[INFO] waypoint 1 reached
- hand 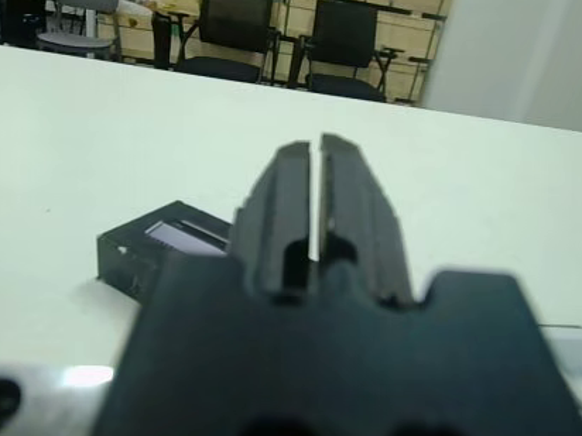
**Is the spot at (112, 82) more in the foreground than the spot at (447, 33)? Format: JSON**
{"estimate": true}

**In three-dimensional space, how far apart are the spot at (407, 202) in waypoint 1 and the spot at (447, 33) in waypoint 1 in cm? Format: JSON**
{"estimate_cm": 259.2}

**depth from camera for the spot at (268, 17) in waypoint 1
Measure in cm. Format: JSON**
{"estimate_cm": 238.6}

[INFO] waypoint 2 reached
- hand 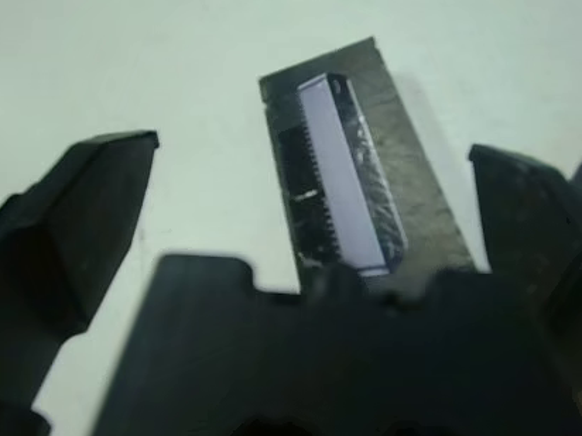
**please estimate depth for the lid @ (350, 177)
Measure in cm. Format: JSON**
{"estimate_cm": 14.4}

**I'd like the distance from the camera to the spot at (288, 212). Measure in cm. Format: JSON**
{"estimate_cm": 14.6}

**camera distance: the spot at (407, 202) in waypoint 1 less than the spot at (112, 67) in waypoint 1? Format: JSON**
{"estimate": true}

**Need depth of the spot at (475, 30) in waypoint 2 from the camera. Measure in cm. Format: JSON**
{"estimate_cm": 19.1}

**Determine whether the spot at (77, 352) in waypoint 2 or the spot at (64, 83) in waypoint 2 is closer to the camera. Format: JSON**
{"estimate": "spot at (77, 352) in waypoint 2"}

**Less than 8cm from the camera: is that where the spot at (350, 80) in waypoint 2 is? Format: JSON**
{"estimate": false}

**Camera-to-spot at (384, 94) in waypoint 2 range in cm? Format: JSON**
{"estimate_cm": 15.5}

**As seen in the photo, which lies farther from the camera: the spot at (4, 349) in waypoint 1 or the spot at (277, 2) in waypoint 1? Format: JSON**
{"estimate": "spot at (277, 2) in waypoint 1"}

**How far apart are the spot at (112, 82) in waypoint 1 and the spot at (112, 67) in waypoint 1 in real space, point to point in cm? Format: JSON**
{"estimate_cm": 8.4}

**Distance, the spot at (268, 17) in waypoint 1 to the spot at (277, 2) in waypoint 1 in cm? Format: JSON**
{"estimate_cm": 23.5}

